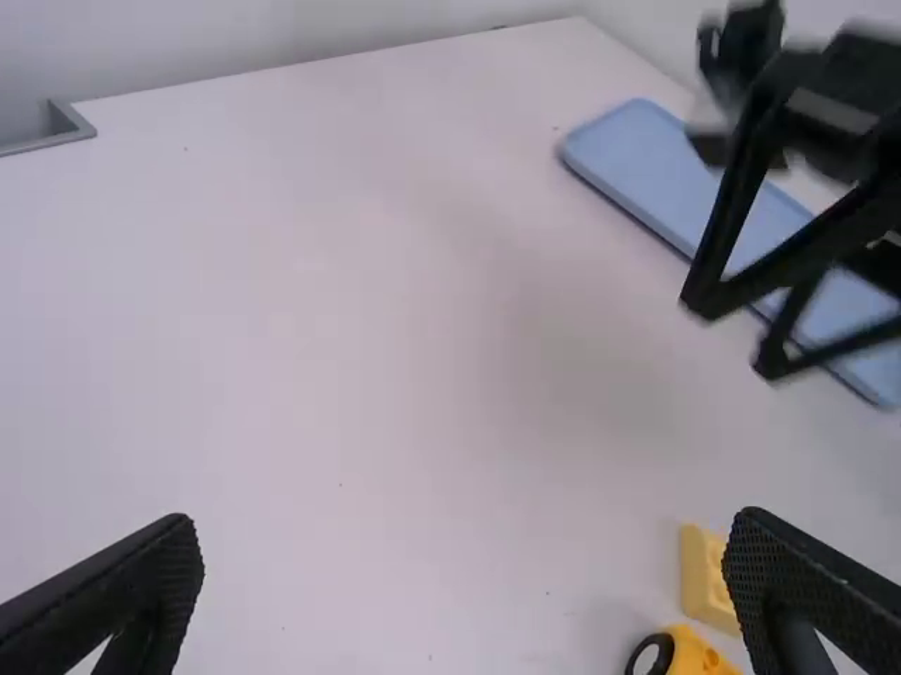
Prompt: Could you work out the full three-part move from my fingertips to the pale yellow block seen at x=706, y=601? Answer in cm.
Response: 11.5 right, 15.1 down, 10.8 forward

